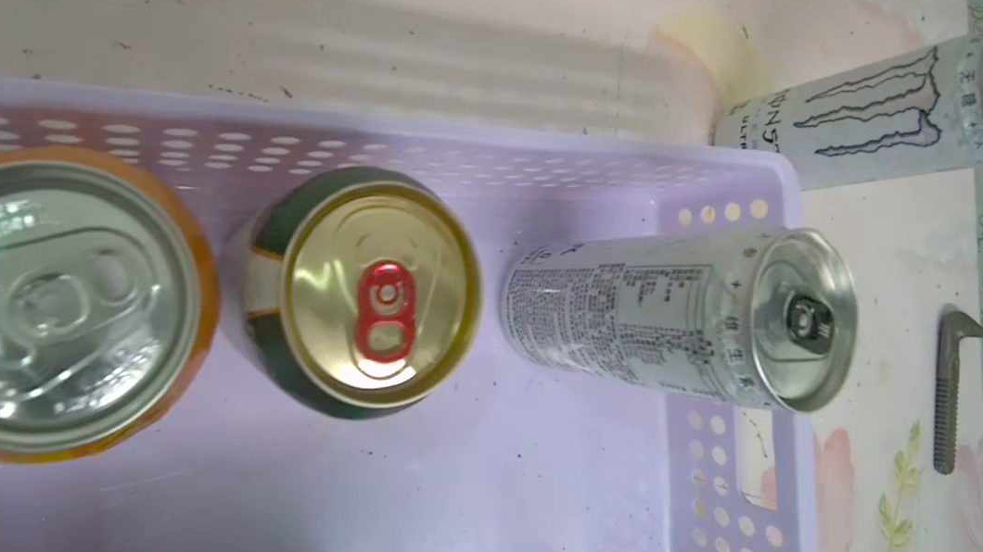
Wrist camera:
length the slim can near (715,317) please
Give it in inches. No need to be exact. It measures roughly 6in.
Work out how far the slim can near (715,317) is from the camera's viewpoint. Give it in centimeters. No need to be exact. About 19cm.
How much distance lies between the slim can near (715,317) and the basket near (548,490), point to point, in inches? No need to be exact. About 6in apart.
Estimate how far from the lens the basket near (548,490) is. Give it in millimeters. Depth: 319mm.
